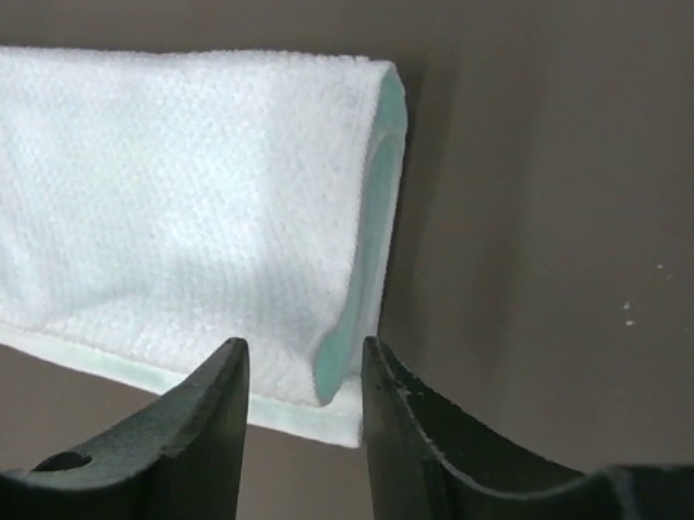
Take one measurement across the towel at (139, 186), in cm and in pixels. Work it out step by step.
True span ≈ 13.8 cm
Edges: (111, 377), (159, 56)
Span in pixels = √((159 - 111)² + (377 - 56)²) = 325 px
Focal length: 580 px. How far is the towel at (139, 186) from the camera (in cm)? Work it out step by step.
Depth = focal length × true span / span in pixels = 580 × 13.8 / 325 = 24.6 cm
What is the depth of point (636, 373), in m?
0.177
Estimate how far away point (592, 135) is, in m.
0.182
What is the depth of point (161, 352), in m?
0.224
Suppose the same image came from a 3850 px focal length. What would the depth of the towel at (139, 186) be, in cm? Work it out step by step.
Depth = focal length × true span / span in pixels = 3850 × 13.8 / 325 = 163.5 cm
